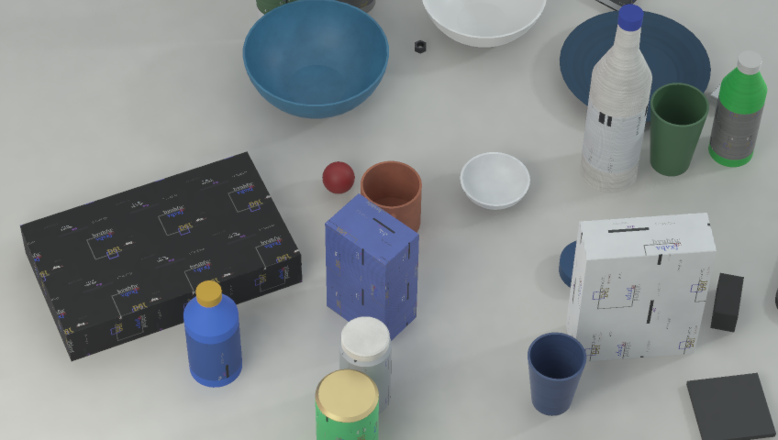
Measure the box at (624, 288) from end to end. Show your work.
Real size ≈ 16.8 cm
Opposite edges: (570, 292), (709, 282)
Size in the image = sqrt((709 - 570)^2 + (292 - 282)^2) = 139 px
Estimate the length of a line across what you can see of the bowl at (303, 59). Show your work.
Real size ≈ 19.5 cm
Opposite edges: (243, 59), (387, 59)
Size in the image = 387 - 243 = 144 px
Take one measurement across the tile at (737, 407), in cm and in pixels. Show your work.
Real size ≈ 9.1 cm
Opposite edges: (694, 413), (767, 404)
Size in the image = sqrt((767 - 694)^2 + (413 - 404)^2) = 74 px
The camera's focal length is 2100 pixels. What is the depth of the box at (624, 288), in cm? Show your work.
Distance = focal length * real size / size in the image = 2100 * 16.8 / 139 = 253.8 cm
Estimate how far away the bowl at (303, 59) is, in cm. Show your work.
Distance = focal length * real size / size in the image = 2100 * 19.5 / 144 = 284.4 cm
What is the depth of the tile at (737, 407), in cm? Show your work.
Distance = focal length * real size / size in the image = 2100 * 9.1 / 74 = 258.2 cm
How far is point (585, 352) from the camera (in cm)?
258.1
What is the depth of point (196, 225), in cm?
265.0
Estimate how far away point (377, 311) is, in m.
2.560
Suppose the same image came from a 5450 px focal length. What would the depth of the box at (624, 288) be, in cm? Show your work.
Distance = focal length * real size / size in the image = 5450 * 16.8 / 139 = 658.7 cm
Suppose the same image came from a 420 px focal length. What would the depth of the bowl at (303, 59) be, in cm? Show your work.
Distance = focal length * real size / size in the image = 420 * 19.5 / 144 = 56.9 cm
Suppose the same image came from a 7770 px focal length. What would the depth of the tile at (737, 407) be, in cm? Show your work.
Distance = focal length * real size / size in the image = 7770 * 9.1 / 74 = 955.5 cm
